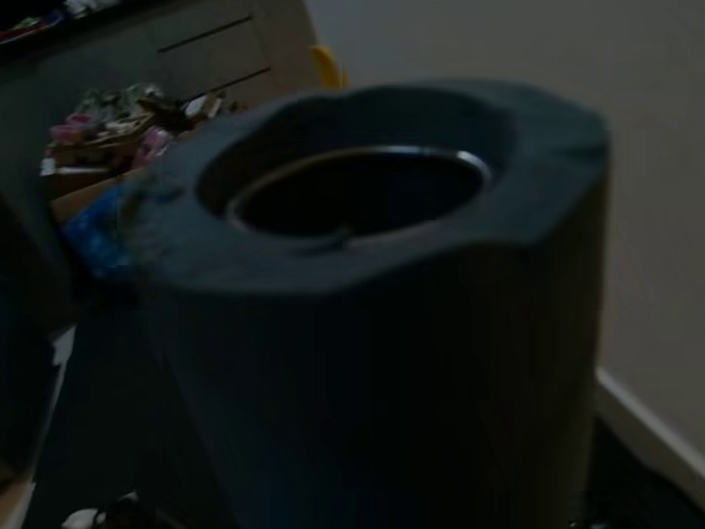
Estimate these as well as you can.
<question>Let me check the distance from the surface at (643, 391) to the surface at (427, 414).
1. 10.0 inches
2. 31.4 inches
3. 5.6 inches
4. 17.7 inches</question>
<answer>2</answer>
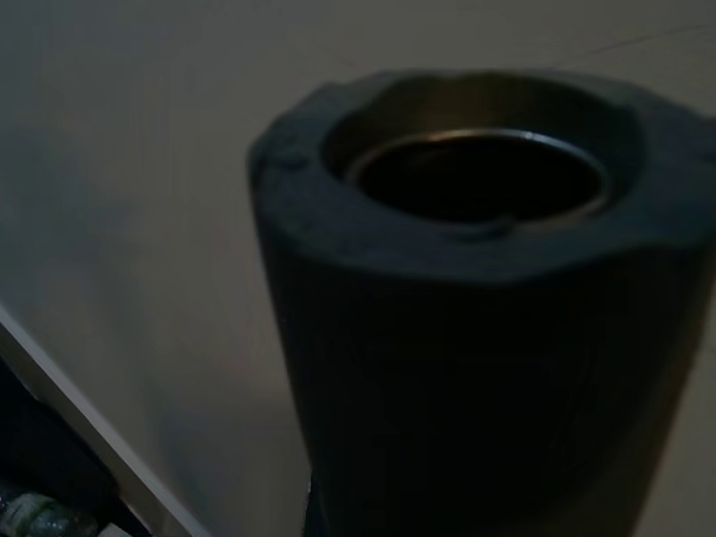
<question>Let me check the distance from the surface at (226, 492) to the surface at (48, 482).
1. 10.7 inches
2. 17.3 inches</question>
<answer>1</answer>
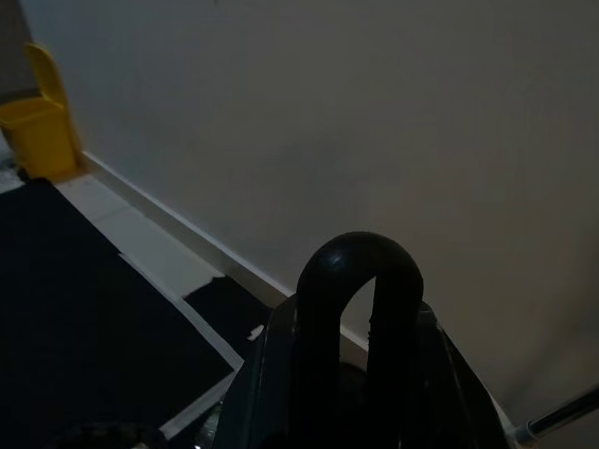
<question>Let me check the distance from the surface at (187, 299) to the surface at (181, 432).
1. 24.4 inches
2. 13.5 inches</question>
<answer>2</answer>
